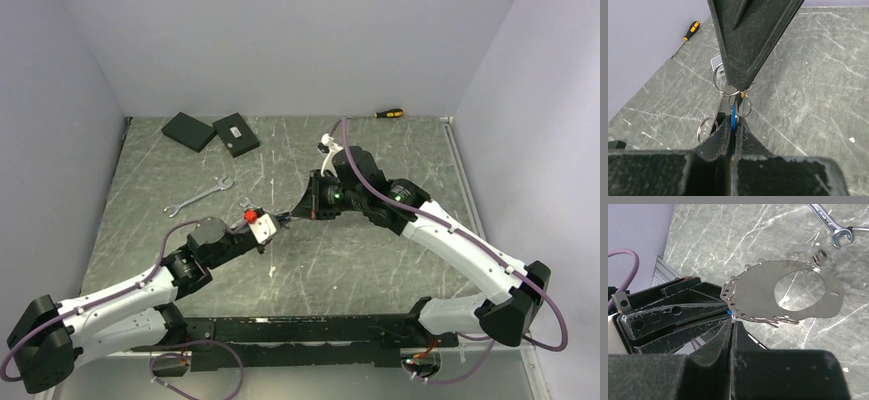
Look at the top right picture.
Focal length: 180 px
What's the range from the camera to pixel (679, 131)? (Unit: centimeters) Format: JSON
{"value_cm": 44.5}
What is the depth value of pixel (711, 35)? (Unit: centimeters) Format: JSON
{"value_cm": 67.6}
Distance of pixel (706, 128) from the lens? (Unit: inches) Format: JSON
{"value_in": 16.7}
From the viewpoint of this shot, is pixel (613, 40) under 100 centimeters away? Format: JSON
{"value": true}
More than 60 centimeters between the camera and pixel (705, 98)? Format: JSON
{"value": false}
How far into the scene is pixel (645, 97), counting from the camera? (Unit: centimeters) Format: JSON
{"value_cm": 57.5}
